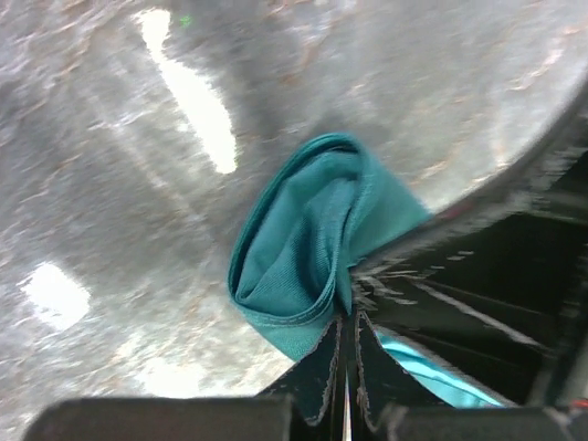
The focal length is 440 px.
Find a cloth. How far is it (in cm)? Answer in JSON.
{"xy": [333, 205], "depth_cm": 13.9}
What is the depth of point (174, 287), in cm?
15.2
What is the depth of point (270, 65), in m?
0.14
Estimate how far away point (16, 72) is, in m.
0.10
